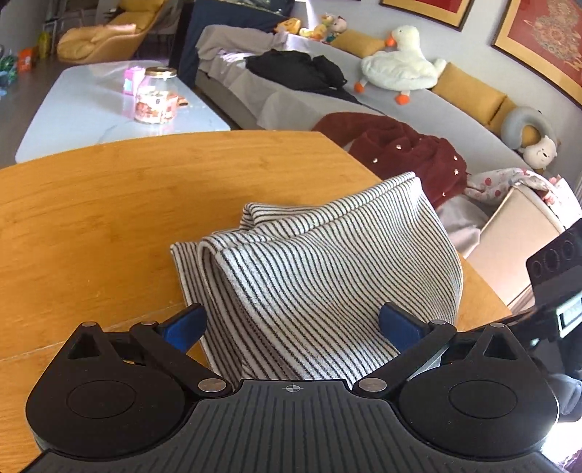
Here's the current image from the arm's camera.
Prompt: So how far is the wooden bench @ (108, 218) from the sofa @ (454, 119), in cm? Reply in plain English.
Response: Estimated: 152.6 centimeters.

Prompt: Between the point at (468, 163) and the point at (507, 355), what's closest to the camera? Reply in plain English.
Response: The point at (507, 355) is closer.

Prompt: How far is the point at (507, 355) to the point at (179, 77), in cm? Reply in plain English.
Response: Around 260.6 centimeters, point to point.

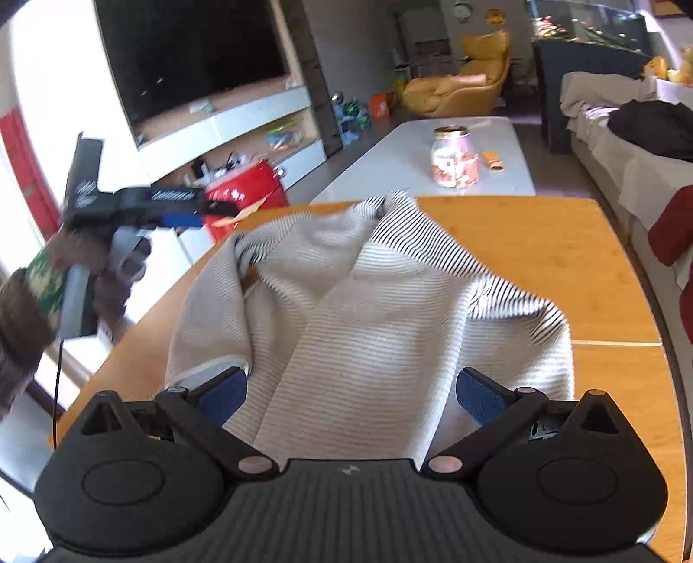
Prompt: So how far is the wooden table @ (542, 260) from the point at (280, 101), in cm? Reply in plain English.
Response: Estimated: 253.1 centimeters.

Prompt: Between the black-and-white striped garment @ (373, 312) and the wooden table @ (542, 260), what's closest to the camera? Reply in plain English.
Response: The black-and-white striped garment is closer.

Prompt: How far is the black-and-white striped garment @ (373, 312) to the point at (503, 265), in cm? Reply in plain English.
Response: Around 15.0 centimeters, point to point.

